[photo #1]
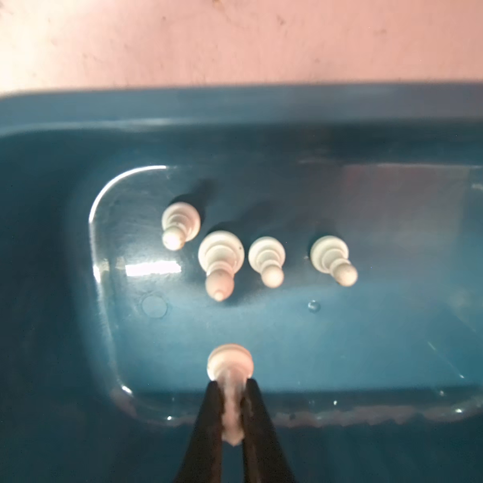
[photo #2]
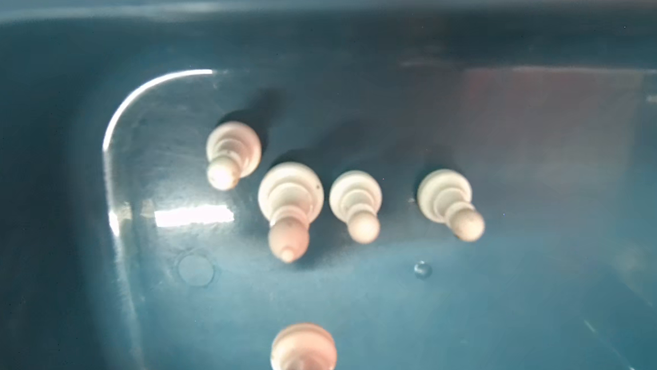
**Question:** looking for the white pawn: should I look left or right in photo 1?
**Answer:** Right

